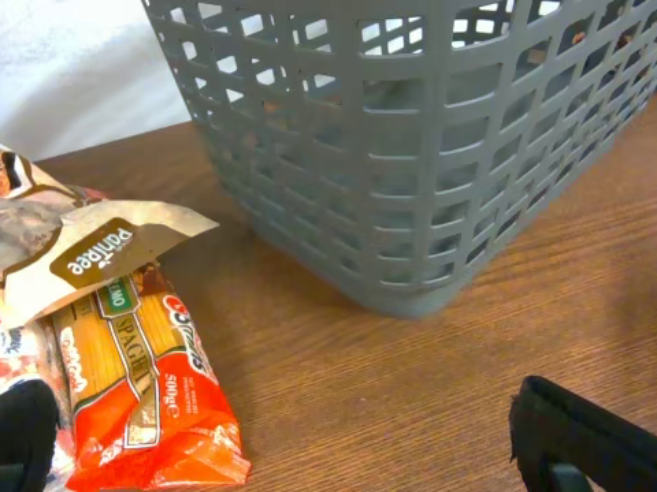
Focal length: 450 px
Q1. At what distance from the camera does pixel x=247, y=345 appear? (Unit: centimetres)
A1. Roughly 29.7 cm.

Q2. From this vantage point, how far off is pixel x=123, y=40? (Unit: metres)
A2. That's 0.506 m.

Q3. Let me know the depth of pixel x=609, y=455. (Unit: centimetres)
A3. Roughly 7.2 cm.

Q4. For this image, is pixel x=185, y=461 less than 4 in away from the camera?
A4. No

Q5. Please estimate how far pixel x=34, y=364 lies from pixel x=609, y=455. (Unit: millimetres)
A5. My estimate is 263 mm.

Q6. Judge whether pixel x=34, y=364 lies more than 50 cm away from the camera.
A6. No

